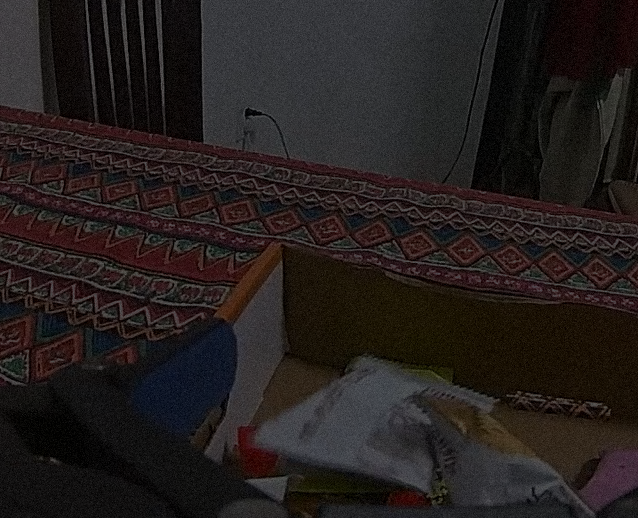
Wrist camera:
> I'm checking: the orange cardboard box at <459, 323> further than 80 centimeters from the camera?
nope
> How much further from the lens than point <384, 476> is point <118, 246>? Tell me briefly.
Around 26.0 centimeters, I think.
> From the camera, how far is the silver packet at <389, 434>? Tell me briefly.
21.2 centimeters from the camera.
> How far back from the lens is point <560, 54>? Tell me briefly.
Close to 136.1 centimeters.
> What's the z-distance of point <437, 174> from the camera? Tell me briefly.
Its depth is about 194.3 centimeters.
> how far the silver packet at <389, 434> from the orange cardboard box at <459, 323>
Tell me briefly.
Estimated: 13.1 centimeters.
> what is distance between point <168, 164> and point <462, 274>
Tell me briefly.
28.9 centimeters or so.
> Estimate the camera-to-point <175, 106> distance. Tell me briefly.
I'd say 109.9 centimeters.
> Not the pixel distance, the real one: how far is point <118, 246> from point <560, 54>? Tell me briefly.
I get 121.1 centimeters.
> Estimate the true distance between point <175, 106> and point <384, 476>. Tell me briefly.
Looks like 99.1 centimeters.
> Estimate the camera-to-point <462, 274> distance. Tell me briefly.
Close to 46.2 centimeters.
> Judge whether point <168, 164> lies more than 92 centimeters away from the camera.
nope
